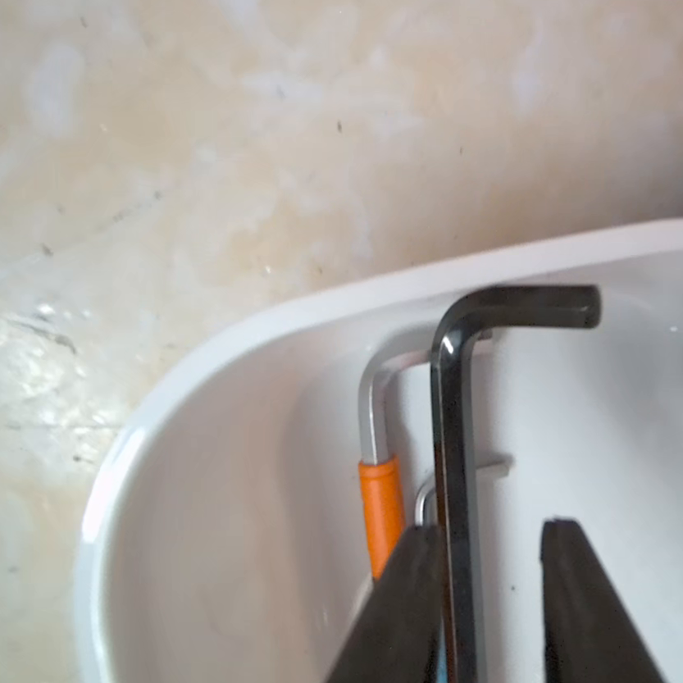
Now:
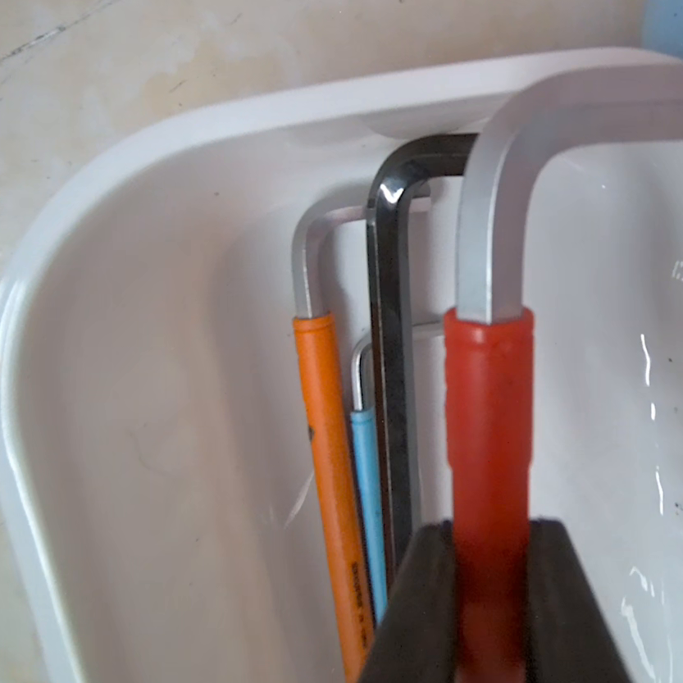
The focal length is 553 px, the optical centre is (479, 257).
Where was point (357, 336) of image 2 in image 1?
[421, 478]
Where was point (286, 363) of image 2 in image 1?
[351, 508]
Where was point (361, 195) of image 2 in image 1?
[425, 340]
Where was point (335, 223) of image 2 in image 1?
[400, 368]
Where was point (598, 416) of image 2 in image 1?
[673, 562]
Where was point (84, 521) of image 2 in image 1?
out of view
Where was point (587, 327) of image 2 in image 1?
[656, 466]
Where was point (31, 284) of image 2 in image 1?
[128, 474]
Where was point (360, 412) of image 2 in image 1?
hidden
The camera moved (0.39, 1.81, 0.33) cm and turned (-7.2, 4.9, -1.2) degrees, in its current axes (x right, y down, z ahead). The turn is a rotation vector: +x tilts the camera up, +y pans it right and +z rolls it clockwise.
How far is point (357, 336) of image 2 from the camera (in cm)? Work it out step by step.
In image 1: (421, 478)
Lens distortion: small, but non-square pixels can throw off triangulation
Depth by eye ≈ 16.4 cm
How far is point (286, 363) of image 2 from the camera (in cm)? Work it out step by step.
In image 1: (351, 508)
Lens distortion: small, but non-square pixels can throw off triangulation
Depth by eye ≈ 16.1 cm
